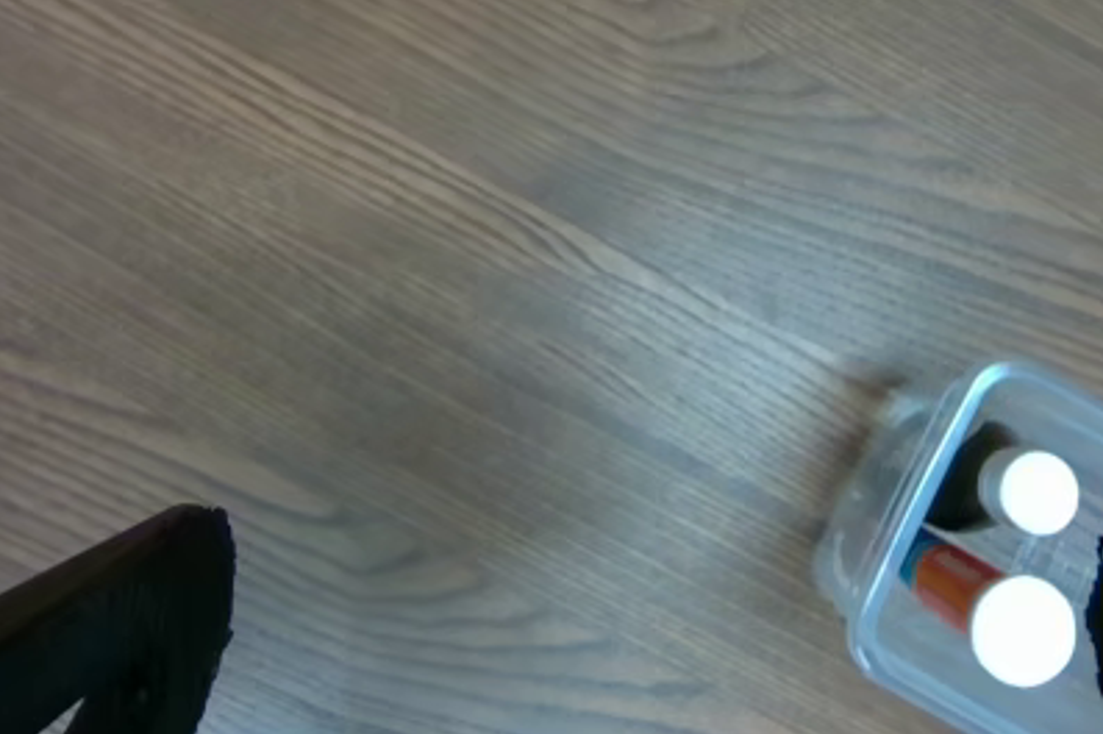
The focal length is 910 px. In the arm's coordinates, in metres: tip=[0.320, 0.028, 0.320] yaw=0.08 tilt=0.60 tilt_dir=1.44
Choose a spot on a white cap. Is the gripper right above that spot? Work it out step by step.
White cap: pixel (1023, 615)
Spot straight below the gripper: (555, 404)
Gap right in the picture ≈ 0.149 m
Gap up in the picture ≈ -0.061 m
Picture right, in the arm's axes = (cos(yaw), sin(yaw)) = (cos(0.08), sin(0.08)) = (0.997, 0.080)
Picture up, in the arm's axes = (-sin(yaw), cos(yaw)) = (-0.080, 0.997)
Move = gap right · picture right + gap up · picture up = 0.149 · (0.997, 0.080) + (-0.061) · (-0.080, 0.997) = (0.153, -0.049) m
Goal = tip + move = (0.320, 0.028) + (0.153, -0.049) = (0.473, -0.021) m
Length of the move = √(0.153² + (-0.049)²) = 0.161 m
Lined up (within 0.02 m)? 0.161 ≥ 0.02, so no
